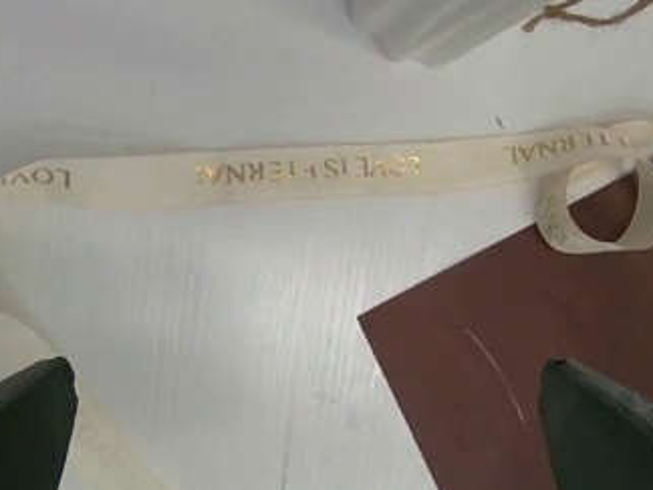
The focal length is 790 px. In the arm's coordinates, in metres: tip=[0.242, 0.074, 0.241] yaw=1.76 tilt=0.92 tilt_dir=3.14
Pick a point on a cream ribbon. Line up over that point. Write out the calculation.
Cream ribbon: at (557, 158)
Where the gripper would land: (194, 328)
Offset right in the picture ≈ 0.186 m
Offset up in the picture ≈ 0.085 m
Picture right, in the arm's axes = (cos(yaw), sin(yaw)) = (cos(1.76), sin(1.76)) = (-0.188, 0.982)
Picture up, in the arm's axes = (-sin(yaw), cos(yaw)) = (-0.982, -0.188)
Move = offset right · picture right + offset up · picture up = 0.186 · (-0.188, 0.982) + 0.085 · (-0.982, -0.188) = (-0.118, 0.167) m
Goal = tip + move = (0.242, 0.074) + (-0.118, 0.167) = (0.124, 0.241) m
Distance to move = √((-0.118)² + 0.167²) = 0.204 m
Lined up already (within 0.02 m)? 0.204 ≥ 0.02, so no
